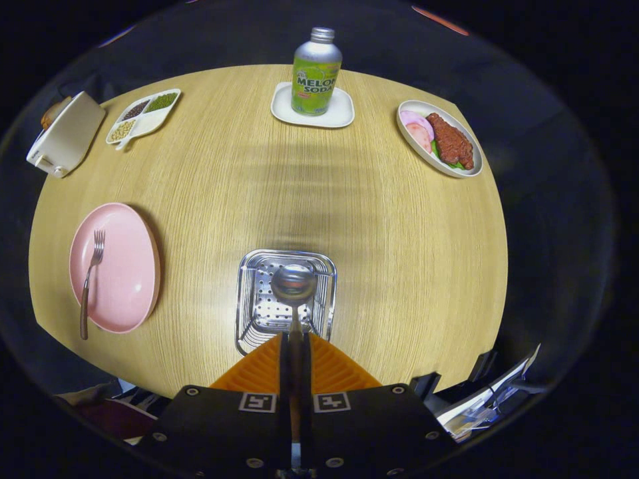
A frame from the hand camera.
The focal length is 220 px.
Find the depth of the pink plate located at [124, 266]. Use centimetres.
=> around 21.2 cm
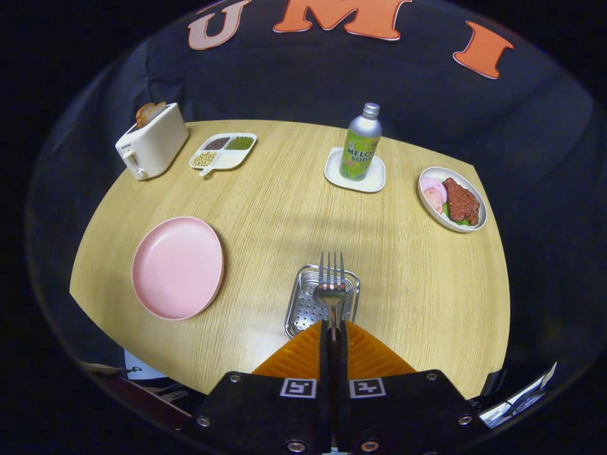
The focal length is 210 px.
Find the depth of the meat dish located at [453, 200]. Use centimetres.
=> around 37.8 cm
